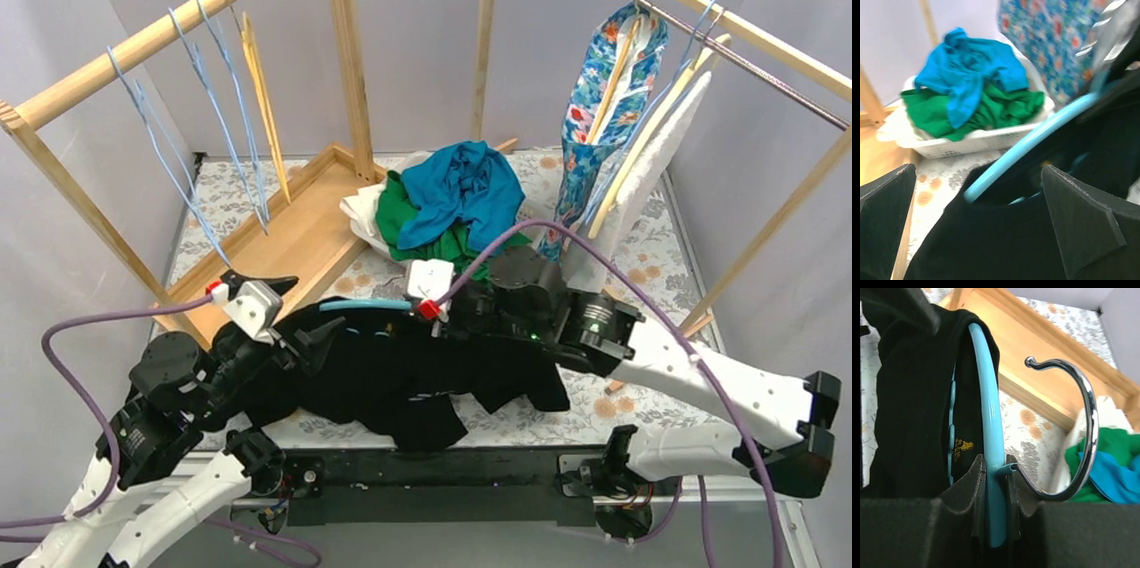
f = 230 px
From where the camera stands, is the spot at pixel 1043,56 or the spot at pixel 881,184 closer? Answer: the spot at pixel 881,184
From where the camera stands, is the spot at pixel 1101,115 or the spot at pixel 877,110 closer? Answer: the spot at pixel 1101,115
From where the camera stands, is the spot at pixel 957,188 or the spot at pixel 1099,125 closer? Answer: the spot at pixel 1099,125
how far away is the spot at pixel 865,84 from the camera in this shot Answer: 533 millimeters
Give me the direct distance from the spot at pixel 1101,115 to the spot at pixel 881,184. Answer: 200 millimeters
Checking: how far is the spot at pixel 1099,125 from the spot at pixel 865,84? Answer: 536 millimeters
